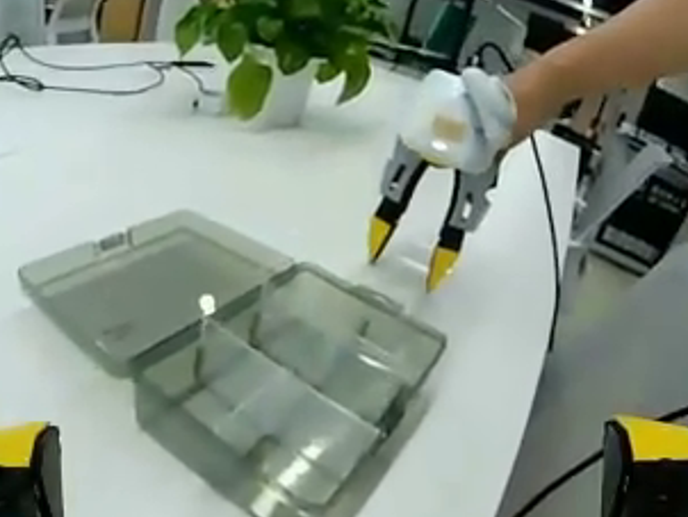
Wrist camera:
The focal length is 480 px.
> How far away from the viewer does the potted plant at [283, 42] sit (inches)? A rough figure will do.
The camera is 25 inches from the potted plant at [283, 42].
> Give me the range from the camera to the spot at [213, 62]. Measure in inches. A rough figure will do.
Its depth is about 42 inches.
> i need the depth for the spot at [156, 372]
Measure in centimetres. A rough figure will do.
23 centimetres from the camera.
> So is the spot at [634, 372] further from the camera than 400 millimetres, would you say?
no
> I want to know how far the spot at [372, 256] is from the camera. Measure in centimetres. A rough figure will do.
It's roughly 44 centimetres from the lens.
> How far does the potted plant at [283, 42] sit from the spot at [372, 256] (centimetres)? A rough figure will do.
The distance is about 39 centimetres.
